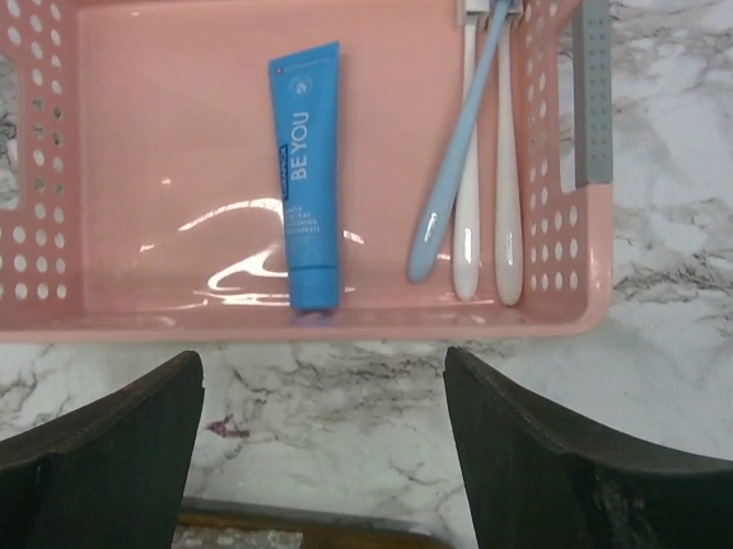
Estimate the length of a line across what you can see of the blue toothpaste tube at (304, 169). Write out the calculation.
Physical span ≈ 15.0 cm
Edges: (304, 50), (304, 311)
Apparent span = 311 - 50 = 261 px
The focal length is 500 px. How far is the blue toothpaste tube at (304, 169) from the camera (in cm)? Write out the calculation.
Depth = focal length × physical span / apparent span = 500 × 15.0 / 261 = 28.7 cm
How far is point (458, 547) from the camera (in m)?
0.299
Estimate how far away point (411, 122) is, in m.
0.292
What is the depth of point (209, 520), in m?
0.286
